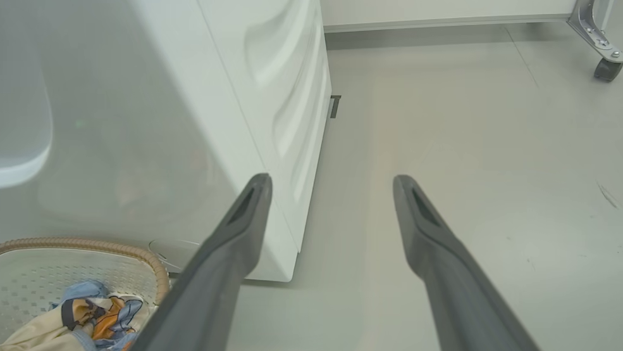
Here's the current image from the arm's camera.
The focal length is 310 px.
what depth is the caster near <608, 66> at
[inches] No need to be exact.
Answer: ~23 inches
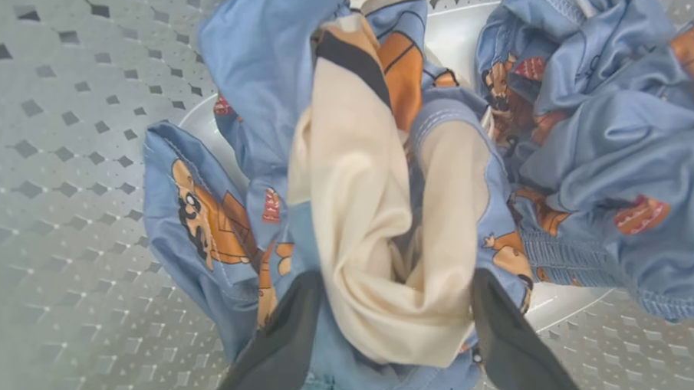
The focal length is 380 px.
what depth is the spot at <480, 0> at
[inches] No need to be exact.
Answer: ~8 inches
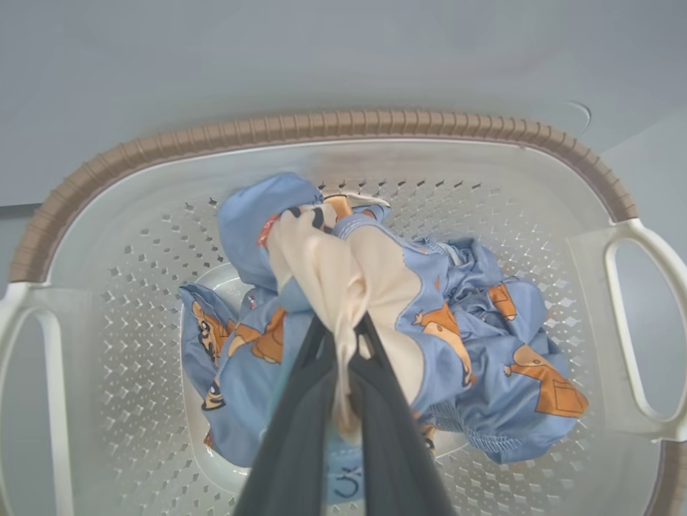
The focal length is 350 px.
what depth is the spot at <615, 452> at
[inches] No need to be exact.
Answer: ~8 inches
